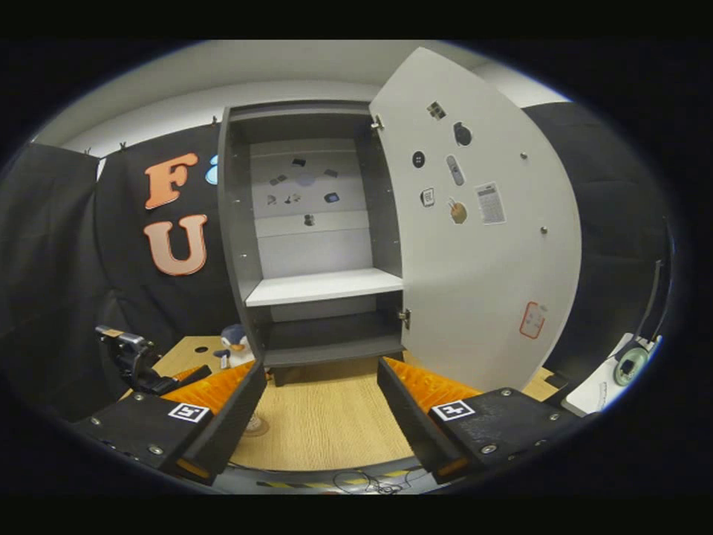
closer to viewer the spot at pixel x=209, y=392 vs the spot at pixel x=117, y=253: The spot at pixel x=209, y=392.
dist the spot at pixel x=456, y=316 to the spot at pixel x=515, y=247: 184 mm.
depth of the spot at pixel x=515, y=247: 219 mm.
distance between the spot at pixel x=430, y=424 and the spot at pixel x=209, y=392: 102 mm.
